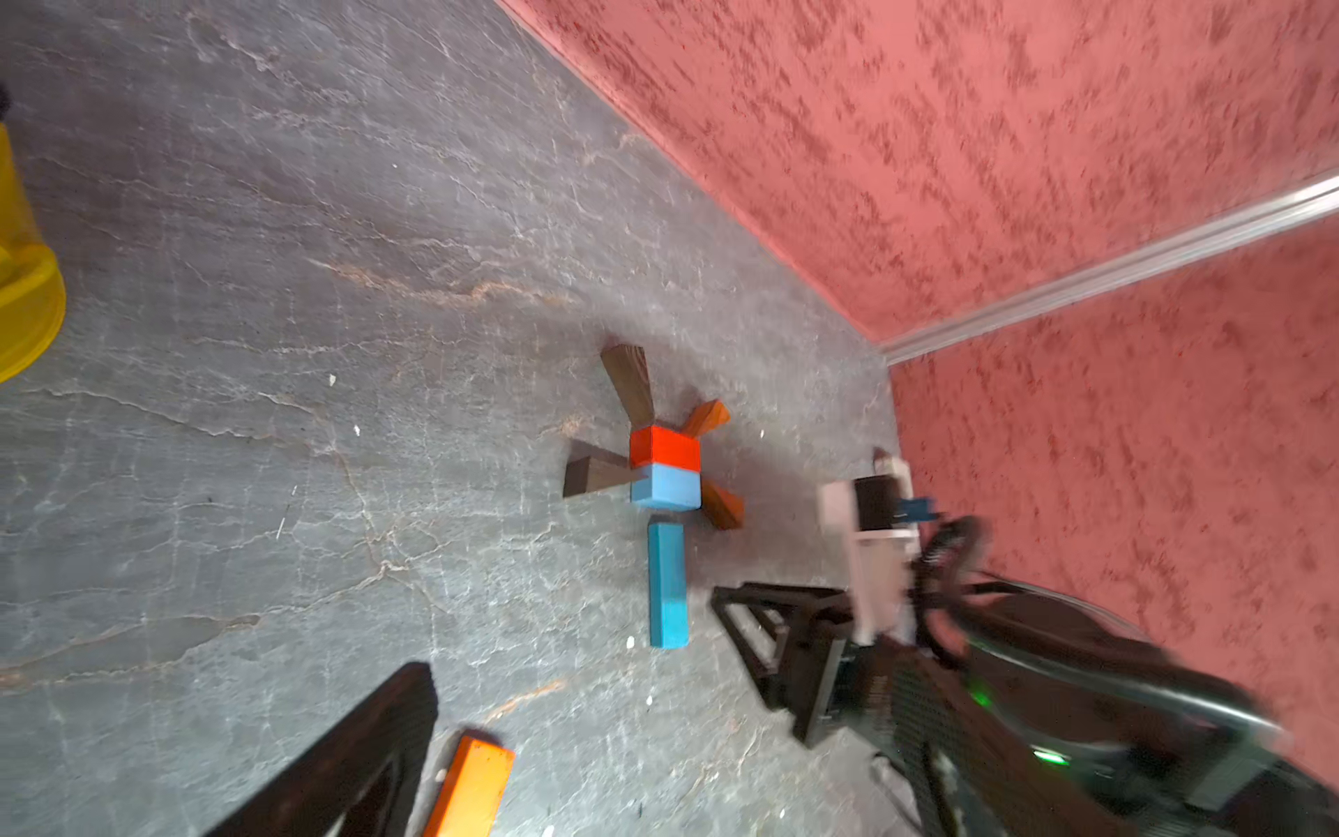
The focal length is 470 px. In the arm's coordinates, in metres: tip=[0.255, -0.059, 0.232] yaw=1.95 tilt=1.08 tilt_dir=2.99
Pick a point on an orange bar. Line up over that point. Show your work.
Orange bar: pixel (481, 768)
Spot straight below the gripper: (369, 648)
Gap right in the picture ≈ 0.064 m
Gap up in the picture ≈ -0.057 m
Picture right, in the arm's axes = (cos(yaw), sin(yaw)) = (cos(1.95), sin(1.95)) = (-0.370, 0.929)
Picture up, in the arm's axes = (-sin(yaw), cos(yaw)) = (-0.929, -0.370)
Move = gap right × picture right + gap up × picture up = 0.064 × (-0.370, 0.929) + (-0.057) × (-0.929, -0.370) = (0.029, 0.081) m
Goal = tip + move = (0.255, -0.059) + (0.029, 0.081) = (0.284, 0.022) m
Length of the move = √(0.029² + 0.081²) = 0.086 m
Lined up before the move (within 0.02 m)? 0.086 ≥ 0.02, so no
